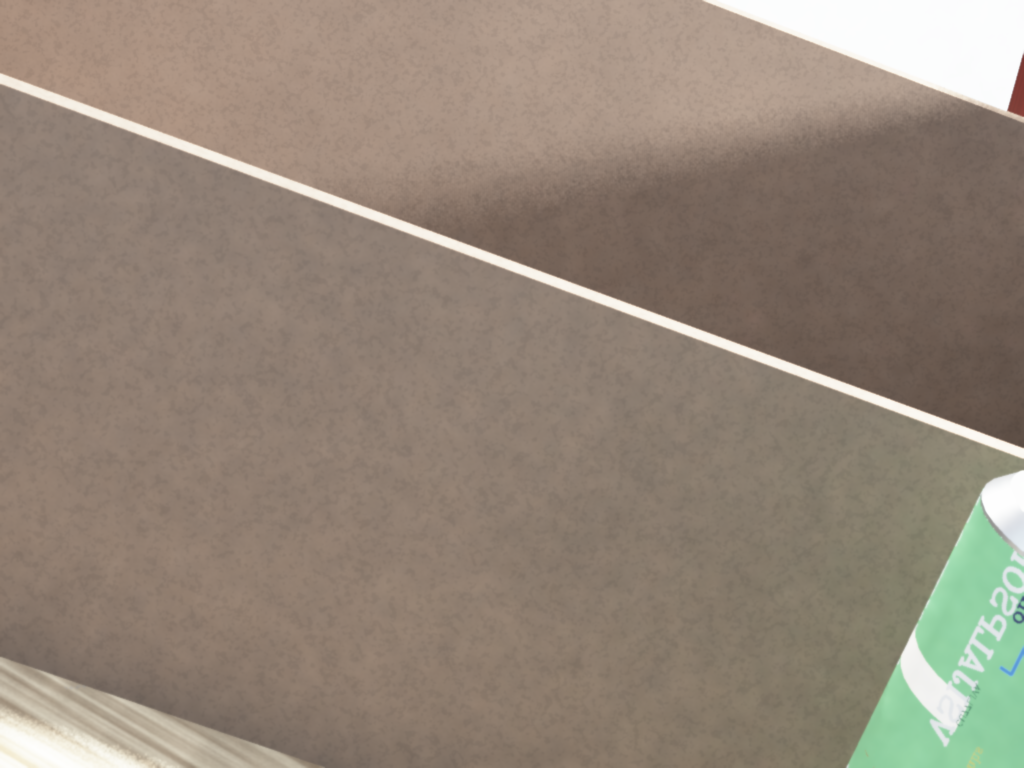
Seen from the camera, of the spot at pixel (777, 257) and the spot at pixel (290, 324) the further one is the spot at pixel (777, 257).
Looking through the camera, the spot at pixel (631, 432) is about 0.722 meters away.
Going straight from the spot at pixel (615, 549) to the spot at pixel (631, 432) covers 0.027 meters.
